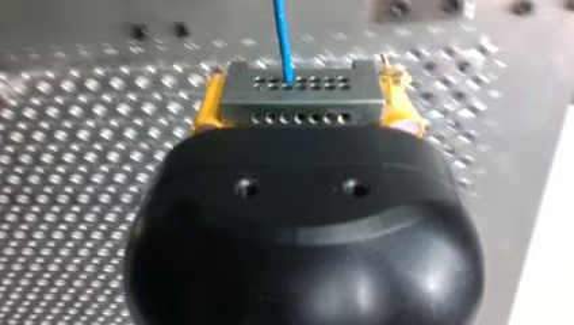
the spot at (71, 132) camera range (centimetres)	33
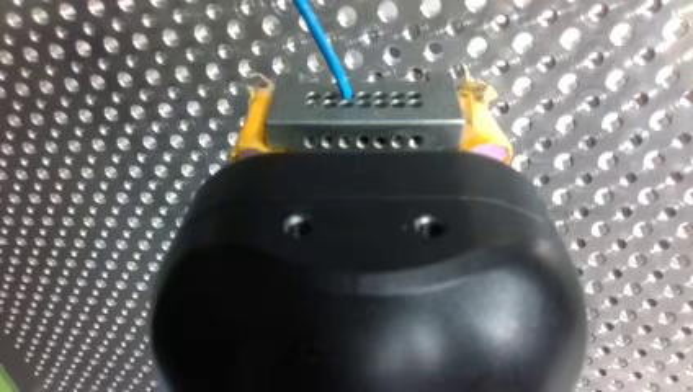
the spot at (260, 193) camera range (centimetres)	8
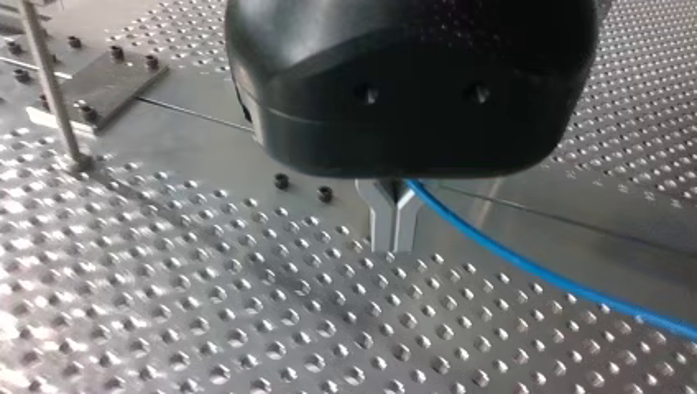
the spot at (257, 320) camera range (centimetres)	25
